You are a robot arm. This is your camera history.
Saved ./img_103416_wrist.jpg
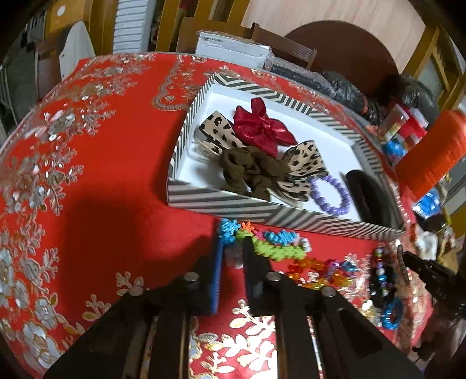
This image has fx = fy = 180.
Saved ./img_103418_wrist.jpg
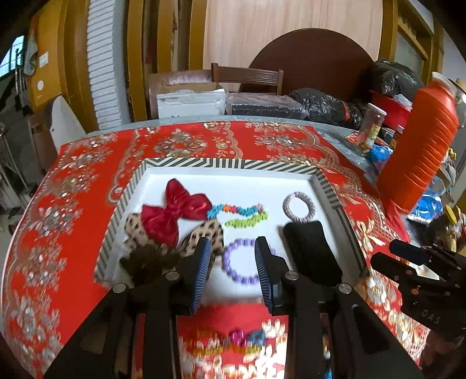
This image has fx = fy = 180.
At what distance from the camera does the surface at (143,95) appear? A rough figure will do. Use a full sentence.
The surface at (143,95) lies at roughly 33 in from the camera.
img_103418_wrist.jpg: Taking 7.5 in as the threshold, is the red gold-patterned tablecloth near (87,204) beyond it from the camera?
Yes
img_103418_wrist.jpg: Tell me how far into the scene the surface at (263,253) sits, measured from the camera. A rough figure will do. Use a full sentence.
The depth at the surface at (263,253) is 4 in.
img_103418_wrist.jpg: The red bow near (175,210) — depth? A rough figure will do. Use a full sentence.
The distance between the camera and the red bow near (175,210) comes out to 9 in.
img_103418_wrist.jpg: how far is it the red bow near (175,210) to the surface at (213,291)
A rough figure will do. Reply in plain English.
Straight-line distance, the red bow near (175,210) to the surface at (213,291): 5 in.
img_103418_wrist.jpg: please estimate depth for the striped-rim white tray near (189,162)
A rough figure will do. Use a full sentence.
Seen from the camera, the striped-rim white tray near (189,162) lies at a depth of 12 in.
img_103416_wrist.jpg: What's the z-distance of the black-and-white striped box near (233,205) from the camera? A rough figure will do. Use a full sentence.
From the look of it, the black-and-white striped box near (233,205) is 5 in from the camera.
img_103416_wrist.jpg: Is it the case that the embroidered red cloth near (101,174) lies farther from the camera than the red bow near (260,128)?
No
